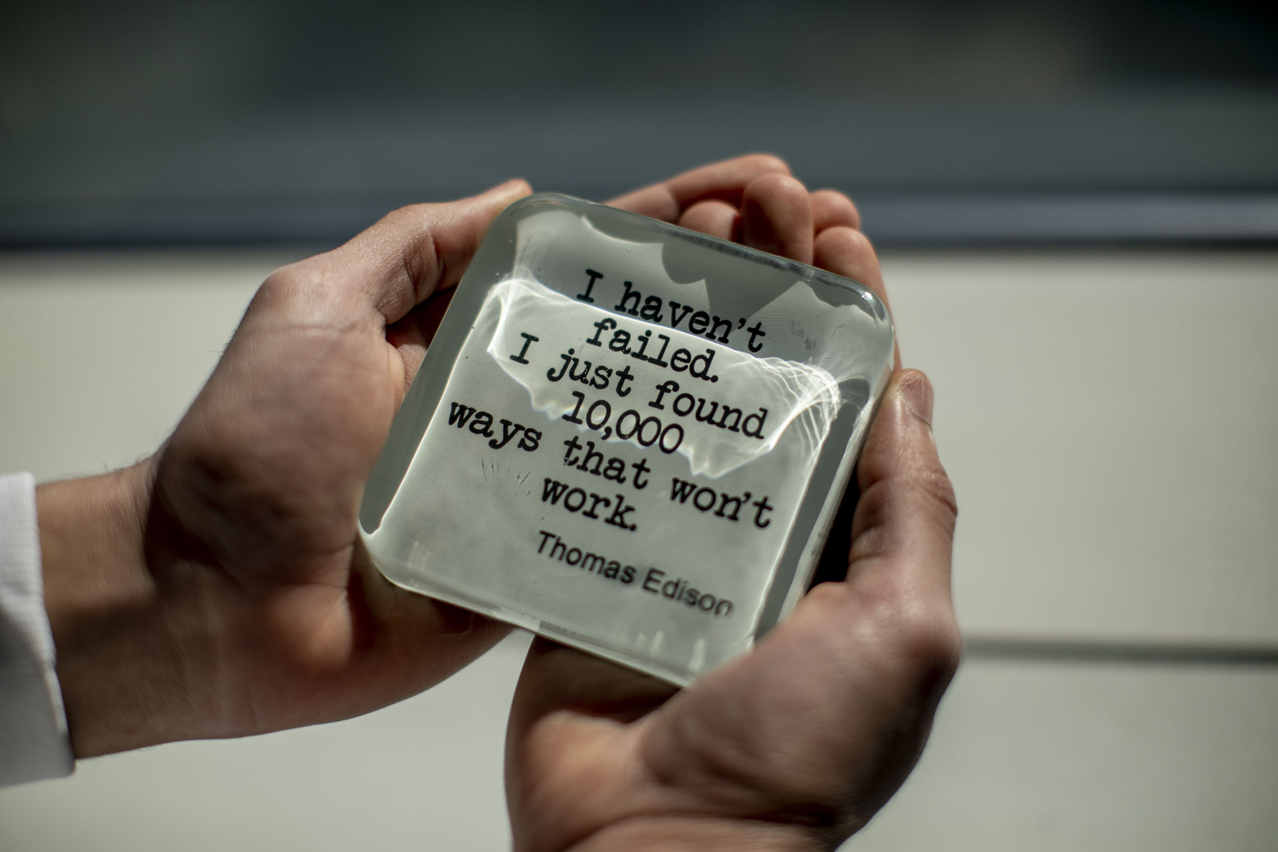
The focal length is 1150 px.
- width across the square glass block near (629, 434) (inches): 4
